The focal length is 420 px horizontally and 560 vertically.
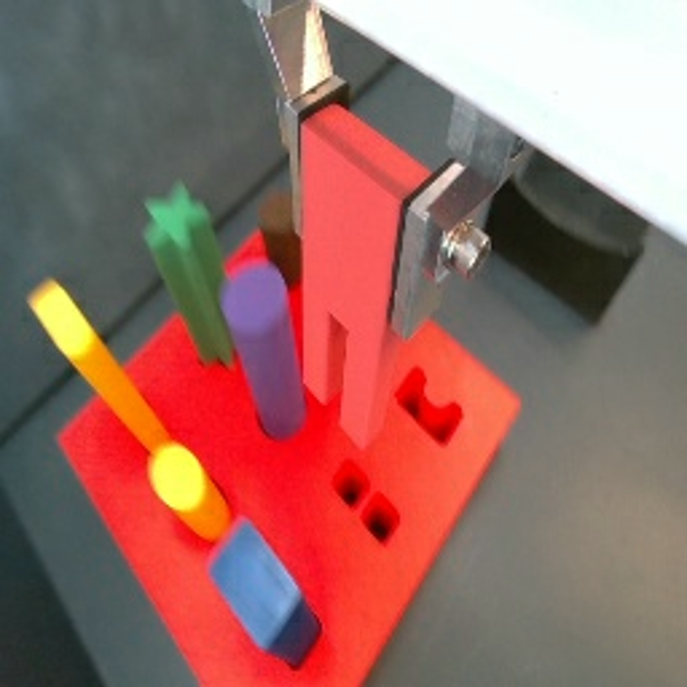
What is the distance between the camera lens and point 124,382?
236mm

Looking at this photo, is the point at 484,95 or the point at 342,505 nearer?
the point at 484,95

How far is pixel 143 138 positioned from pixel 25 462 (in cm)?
23.5

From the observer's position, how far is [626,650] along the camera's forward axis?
271 millimetres

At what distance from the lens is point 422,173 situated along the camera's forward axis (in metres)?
0.117

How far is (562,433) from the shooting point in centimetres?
33.2

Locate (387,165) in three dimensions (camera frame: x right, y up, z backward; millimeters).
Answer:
(15, 38, -119)

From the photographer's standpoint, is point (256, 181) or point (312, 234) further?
point (256, 181)

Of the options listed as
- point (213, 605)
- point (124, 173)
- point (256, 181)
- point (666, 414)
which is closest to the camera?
point (213, 605)

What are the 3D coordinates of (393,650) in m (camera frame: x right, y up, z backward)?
(0.038, -0.151, -0.276)

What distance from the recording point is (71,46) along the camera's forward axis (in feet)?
1.165

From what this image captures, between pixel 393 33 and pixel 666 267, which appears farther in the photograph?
pixel 666 267

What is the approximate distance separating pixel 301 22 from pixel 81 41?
34.2cm

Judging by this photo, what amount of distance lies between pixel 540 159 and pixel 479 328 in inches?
6.44

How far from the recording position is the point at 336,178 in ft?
0.413

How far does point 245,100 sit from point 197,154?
0.069 m

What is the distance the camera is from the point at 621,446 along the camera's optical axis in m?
0.325

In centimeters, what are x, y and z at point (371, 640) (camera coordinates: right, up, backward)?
(2.0, -12.4, -23.6)

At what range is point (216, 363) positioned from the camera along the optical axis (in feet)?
1.026

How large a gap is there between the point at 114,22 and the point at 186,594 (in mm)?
365

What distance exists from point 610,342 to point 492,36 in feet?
1.183

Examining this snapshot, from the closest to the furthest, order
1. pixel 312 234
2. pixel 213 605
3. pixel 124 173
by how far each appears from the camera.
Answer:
1. pixel 312 234
2. pixel 213 605
3. pixel 124 173

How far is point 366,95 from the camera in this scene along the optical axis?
515mm
